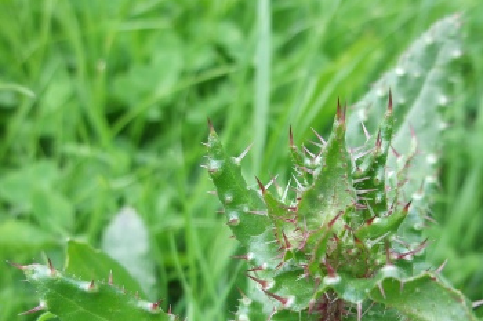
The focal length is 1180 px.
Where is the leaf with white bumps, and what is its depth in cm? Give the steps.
Pixel: (411, 112)
Opposite edges: (411, 219), (439, 21)
Size in the image = √((439 - 411)² + (219 - 21)²) = 200 px
Actual size ≈ 5.3 cm
Distance = focal length · actual size / size in the image = 1180 · 5.3 / 200 = 31.3 cm
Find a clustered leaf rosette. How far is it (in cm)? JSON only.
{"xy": [358, 239], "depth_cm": 21.7}
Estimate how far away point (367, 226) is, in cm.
21.5
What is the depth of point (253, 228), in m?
0.232
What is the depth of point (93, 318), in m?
0.235
